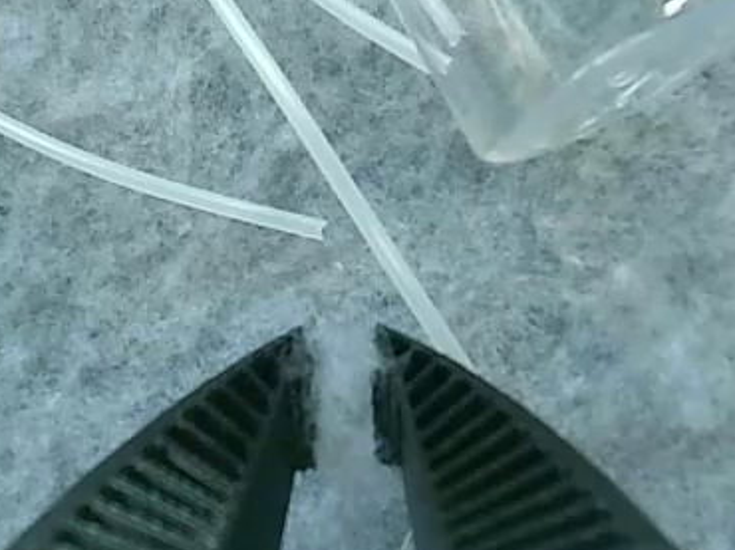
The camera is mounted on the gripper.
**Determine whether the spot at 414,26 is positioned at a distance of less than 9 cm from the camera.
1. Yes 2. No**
2. No

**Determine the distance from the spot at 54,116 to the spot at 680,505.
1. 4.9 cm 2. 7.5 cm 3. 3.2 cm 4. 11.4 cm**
4. 11.4 cm

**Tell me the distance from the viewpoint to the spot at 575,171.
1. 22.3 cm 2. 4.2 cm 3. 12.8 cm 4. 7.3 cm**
3. 12.8 cm

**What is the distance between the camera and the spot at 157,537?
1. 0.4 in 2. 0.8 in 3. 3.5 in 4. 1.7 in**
3. 3.5 in

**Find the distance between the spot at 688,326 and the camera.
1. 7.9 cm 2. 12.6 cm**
2. 12.6 cm

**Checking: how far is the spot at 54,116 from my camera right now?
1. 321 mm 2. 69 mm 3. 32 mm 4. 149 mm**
4. 149 mm

